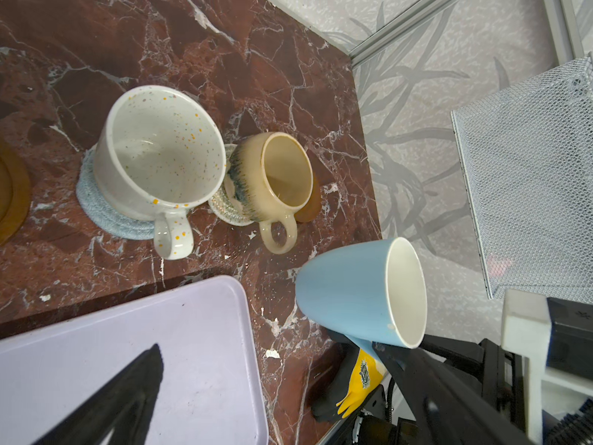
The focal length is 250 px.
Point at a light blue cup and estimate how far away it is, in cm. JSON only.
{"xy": [360, 289], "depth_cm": 20.2}
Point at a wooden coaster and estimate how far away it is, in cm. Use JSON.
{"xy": [3, 216], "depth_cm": 19.0}
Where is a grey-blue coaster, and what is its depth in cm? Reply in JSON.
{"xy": [121, 225], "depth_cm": 24.6}
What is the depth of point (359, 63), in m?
0.723
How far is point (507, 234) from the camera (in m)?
0.525
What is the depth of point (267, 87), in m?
0.429
